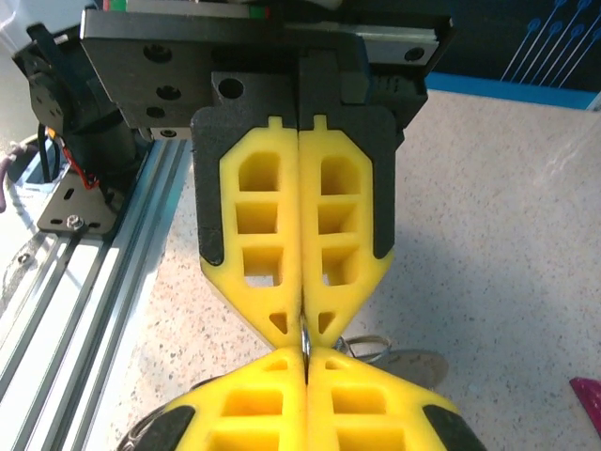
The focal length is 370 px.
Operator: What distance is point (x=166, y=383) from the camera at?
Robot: Close to 279 millimeters.
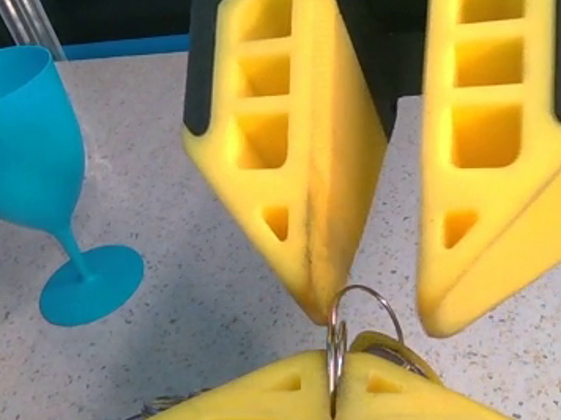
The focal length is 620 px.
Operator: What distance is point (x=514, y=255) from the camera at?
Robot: Close to 90 millimeters.
